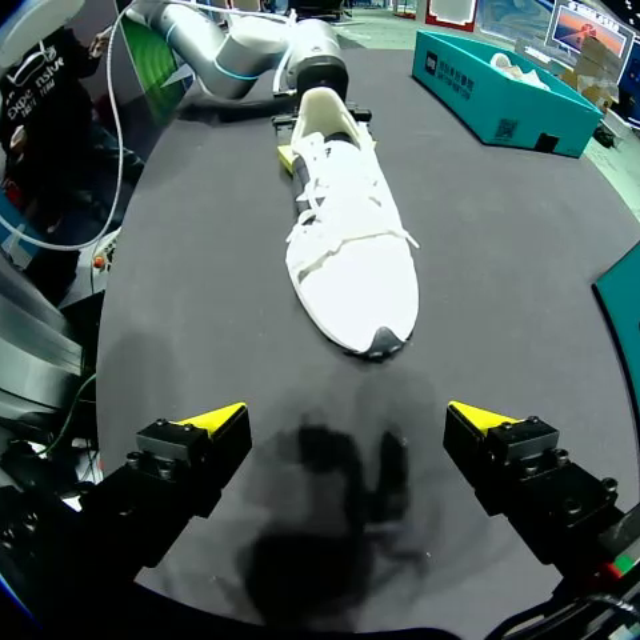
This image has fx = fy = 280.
[request] Between the box seen at (508, 112) and the shoe seen at (351, 270), which is at greater depth?
[reply] The box
[request] The shoe seen at (351, 270) — how wide is it in reality?
[reply] Roughly 8.8 cm
